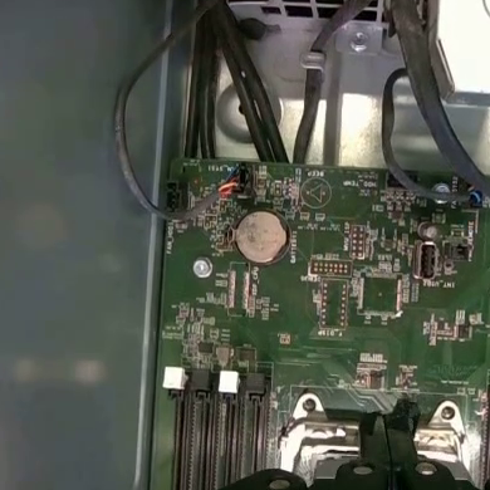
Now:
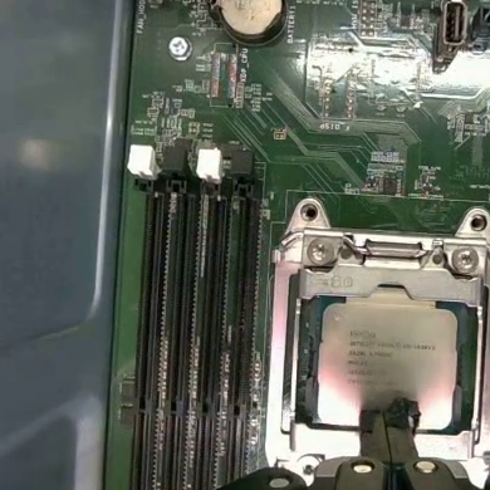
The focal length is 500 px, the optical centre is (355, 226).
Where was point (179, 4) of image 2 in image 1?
[201, 229]
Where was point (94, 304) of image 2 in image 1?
[135, 484]
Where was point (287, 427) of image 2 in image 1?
out of view
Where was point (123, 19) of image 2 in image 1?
[155, 247]
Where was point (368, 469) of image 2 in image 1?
on the gripper
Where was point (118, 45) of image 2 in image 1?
[152, 270]
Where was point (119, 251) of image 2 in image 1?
[154, 436]
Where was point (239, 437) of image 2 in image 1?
out of view
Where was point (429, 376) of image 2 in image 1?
out of view
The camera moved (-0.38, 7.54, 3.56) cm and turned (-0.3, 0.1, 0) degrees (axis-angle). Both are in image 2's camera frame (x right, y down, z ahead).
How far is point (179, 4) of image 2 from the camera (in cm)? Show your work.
In image 1: (201, 229)
Lens distortion: small
With the camera's turn undone = (201, 229) rotated by (0.3, -0.1, 0) degrees = (200, 226)
Parallax in y = 226 − 4 = 222 px
Pixels from centre = 226 − 226 = 0 px
Depth = (focal length × move down − pixels from centre × move ahead) ÷ parallax = (500 × 7.54 − 0 × 3.56) ÷ 222 = (3770 − 0) ÷ 222 = 3770 ÷ 222 = 17.0 cm
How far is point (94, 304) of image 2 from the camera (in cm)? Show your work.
In image 1: (135, 484)
Lens distortion: small
With the camera's turn undone = (135, 484) rotated by (0.3, -0.1, 0) degrees = (135, 481)
Parallax in y = 481 − 304 = 177 px
Pixels from centre = 481 − 226 = 255 px
Depth = (focal length × move down − pixels from centre × move ahead) ÷ parallax = (500 × 7.54 − 255 × 3.56) ÷ 177 = (3770 − 907.8) ÷ 177 = 2862.2 ÷ 177 = 16.2 cm
